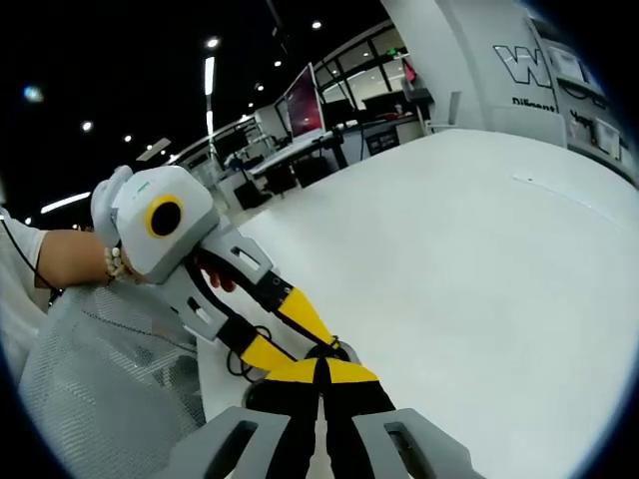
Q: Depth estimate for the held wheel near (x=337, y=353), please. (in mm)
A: 135 millimetres
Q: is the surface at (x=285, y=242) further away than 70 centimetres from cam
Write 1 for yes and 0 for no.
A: 0
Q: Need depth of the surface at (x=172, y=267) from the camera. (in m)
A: 0.124 metres
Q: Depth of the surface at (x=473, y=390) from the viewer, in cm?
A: 8.8 centimetres
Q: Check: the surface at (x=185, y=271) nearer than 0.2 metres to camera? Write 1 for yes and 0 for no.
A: 1
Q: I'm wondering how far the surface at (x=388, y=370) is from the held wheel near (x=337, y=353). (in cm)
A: 4.0 centimetres
